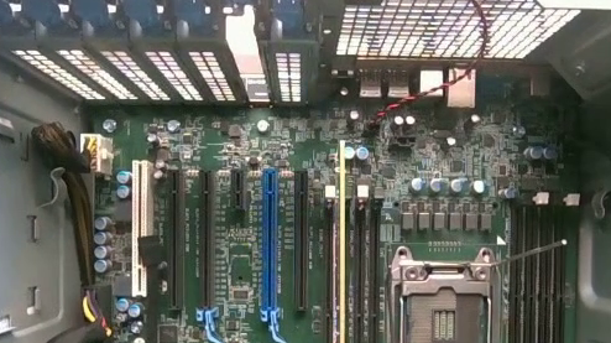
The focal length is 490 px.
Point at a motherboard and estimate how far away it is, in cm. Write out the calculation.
Position in the image: (434, 317)
Endpoints: (101, 281), (575, 269)
Apparent span = sqrt((575 - 101)**2 + (281 - 269)**2) = 474 px
Physical span ~ 31.6 cm
Distance = focal length * physical span / apparent span = 490 * 31.6 / 474 = 32.7 cm
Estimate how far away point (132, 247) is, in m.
0.304
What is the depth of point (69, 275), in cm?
30.0
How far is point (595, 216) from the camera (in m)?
0.309
